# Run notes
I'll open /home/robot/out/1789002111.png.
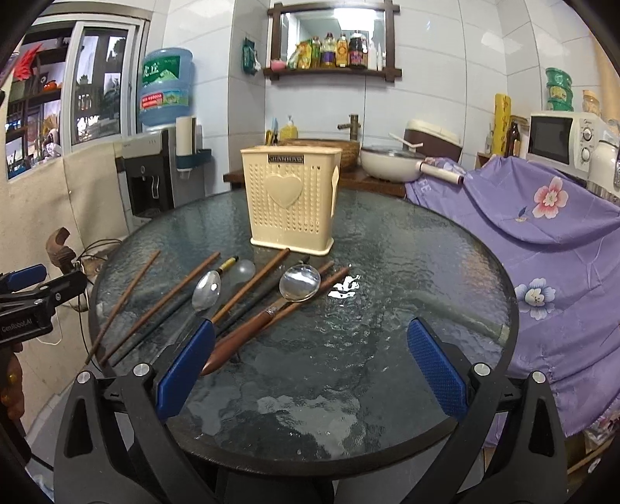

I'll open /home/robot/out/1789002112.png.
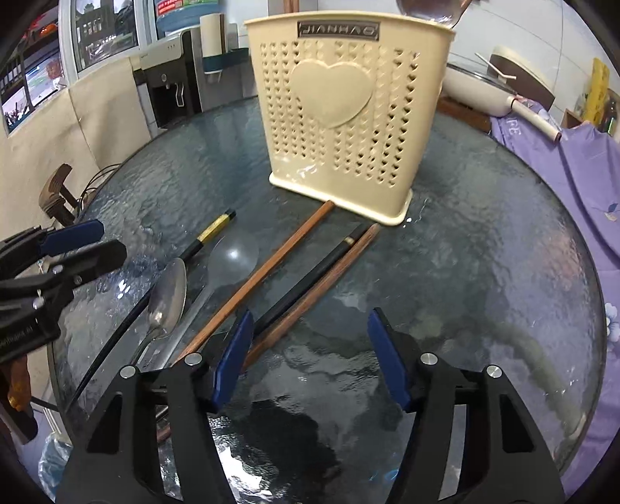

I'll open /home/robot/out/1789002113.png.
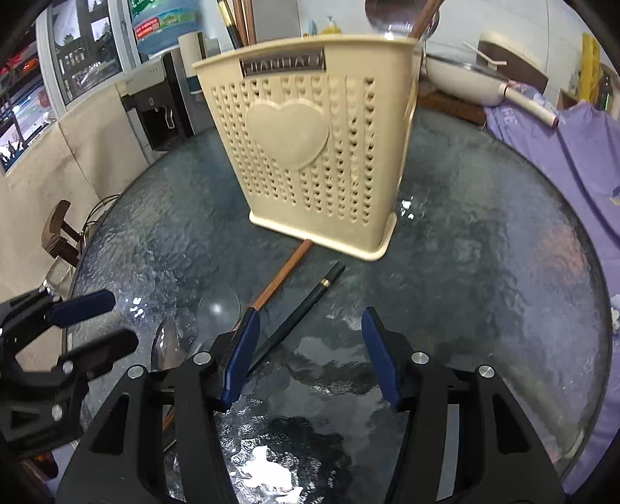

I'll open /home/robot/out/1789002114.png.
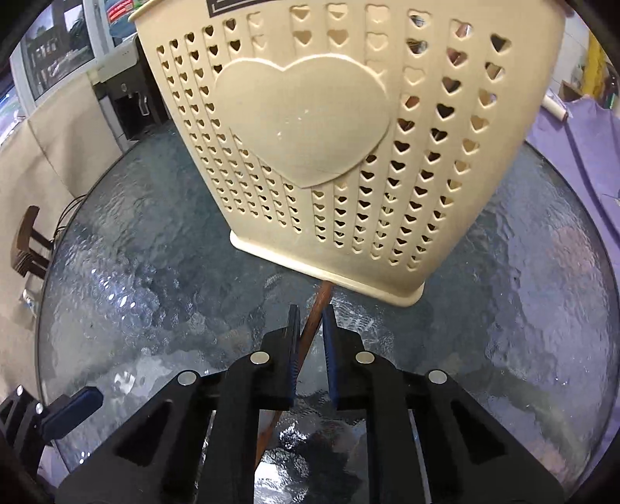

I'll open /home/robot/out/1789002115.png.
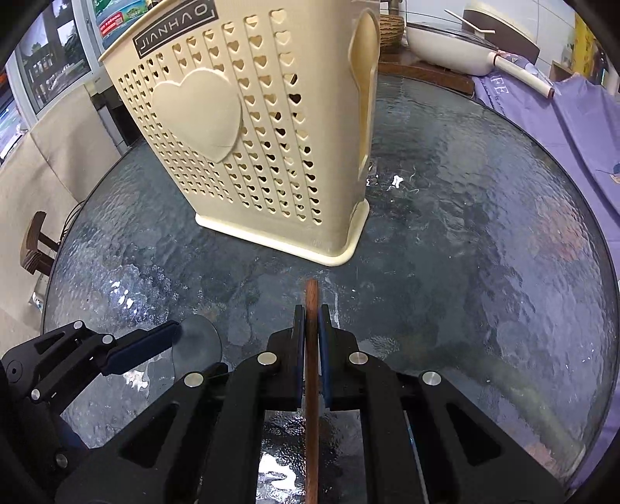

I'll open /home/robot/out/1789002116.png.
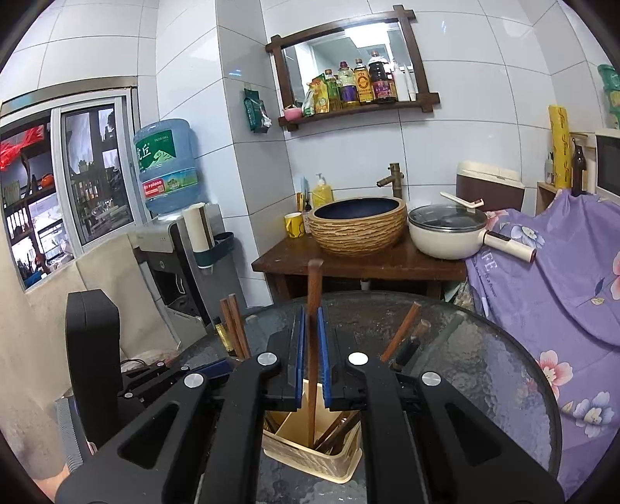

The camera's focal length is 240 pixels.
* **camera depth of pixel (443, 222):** 64.4 cm
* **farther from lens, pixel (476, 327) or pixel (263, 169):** pixel (263, 169)
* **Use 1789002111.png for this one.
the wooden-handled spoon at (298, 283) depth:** 26.3 cm
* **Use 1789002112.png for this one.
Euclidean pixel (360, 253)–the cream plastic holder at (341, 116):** 9.8 cm
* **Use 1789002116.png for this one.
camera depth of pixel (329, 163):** 112.9 cm
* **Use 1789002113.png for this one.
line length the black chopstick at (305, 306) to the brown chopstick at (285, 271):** 3.2 cm
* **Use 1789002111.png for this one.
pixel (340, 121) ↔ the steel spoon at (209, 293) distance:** 125.6 cm
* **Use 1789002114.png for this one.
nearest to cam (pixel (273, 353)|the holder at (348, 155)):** the holder at (348, 155)
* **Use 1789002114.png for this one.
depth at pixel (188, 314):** 13.4 cm
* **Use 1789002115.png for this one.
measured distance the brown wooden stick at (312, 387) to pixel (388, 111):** 32.2 cm
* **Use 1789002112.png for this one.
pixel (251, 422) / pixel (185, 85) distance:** 95.1 cm
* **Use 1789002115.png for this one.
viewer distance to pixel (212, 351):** 12.6 cm
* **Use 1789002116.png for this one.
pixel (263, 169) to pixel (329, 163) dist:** 33.1 cm
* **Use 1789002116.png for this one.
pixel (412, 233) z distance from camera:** 72.9 cm
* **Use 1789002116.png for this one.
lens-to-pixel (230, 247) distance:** 93.8 cm
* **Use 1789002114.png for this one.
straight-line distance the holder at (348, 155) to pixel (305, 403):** 11.1 cm
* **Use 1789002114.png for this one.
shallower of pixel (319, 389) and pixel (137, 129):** pixel (319, 389)
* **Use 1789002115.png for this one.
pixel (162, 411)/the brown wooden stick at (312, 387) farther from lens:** the brown wooden stick at (312, 387)
